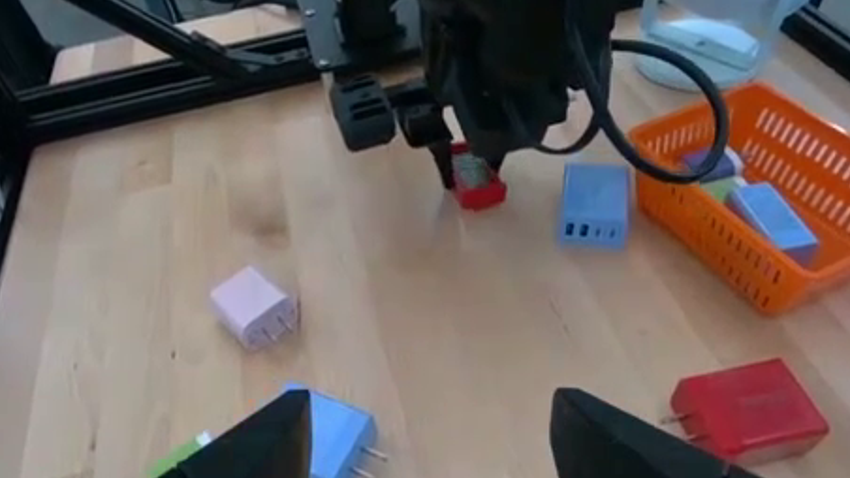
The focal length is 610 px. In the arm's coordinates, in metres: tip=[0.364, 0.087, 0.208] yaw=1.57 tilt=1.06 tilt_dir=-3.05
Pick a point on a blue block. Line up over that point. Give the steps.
Blue block: pixel (593, 202)
Where the gripper would land: below the image
Offset right in the image ≈ 0.105 m
Offset up in the image ≈ 0.267 m
Image right, in the arm's axes = (cos(yaw), sin(yaw)) = (cos(1.57), sin(1.57)) = (0.001, 1.000)
Image up, in the arm's axes = (-sin(yaw), cos(yaw)) = (-1.000, 0.001)
Move = offset right × image right + offset up × image up = 0.105 × (0.001, 1.000) + 0.267 × (-1.000, 0.001) = (-0.267, 0.105) m
New position = tip + move = (0.364, 0.087) + (-0.267, 0.105) = (0.097, 0.192) m
Length of the move = √((-0.267)² + 0.105²) = 0.287 m
Lined up to begin with (within 0.02 m)? 0.287 ≥ 0.02, so no
